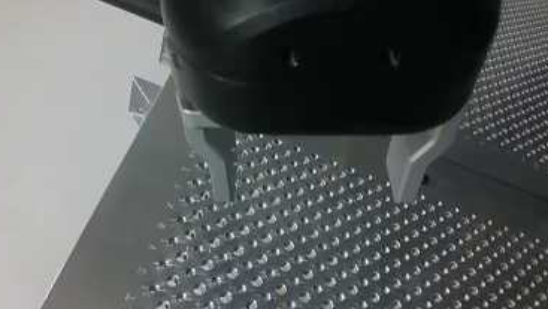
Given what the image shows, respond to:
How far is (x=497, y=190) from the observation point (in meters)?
0.51

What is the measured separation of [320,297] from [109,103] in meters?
0.27

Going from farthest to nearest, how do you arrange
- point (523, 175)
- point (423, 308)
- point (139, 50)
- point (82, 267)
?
point (523, 175) → point (139, 50) → point (423, 308) → point (82, 267)

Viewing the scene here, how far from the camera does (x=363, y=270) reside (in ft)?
1.27

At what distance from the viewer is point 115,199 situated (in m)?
0.35

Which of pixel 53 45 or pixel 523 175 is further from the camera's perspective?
pixel 523 175

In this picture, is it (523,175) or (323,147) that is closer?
(323,147)

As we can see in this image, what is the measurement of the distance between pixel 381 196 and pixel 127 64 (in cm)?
29.8

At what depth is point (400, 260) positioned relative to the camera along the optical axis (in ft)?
1.33

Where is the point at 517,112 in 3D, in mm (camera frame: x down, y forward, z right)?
(-59, 638, 343)

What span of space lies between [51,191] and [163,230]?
0.10 m

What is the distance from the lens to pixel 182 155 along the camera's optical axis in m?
0.40

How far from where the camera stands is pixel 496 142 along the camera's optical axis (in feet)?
1.88

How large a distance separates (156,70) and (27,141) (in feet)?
0.52

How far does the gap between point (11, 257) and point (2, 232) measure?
2.2 cm

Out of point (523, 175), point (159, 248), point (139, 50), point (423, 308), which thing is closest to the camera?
point (159, 248)

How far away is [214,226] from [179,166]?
0.208 feet

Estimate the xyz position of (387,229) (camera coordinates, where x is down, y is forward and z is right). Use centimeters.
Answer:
(7.0, 42.4, 10.7)

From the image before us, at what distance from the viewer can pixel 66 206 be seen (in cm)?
35.5

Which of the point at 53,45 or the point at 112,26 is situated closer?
the point at 53,45

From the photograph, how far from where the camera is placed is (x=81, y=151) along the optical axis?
0.40 meters

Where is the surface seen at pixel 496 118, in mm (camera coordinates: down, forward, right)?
(-48, 609, 299)

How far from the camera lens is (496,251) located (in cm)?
45.3
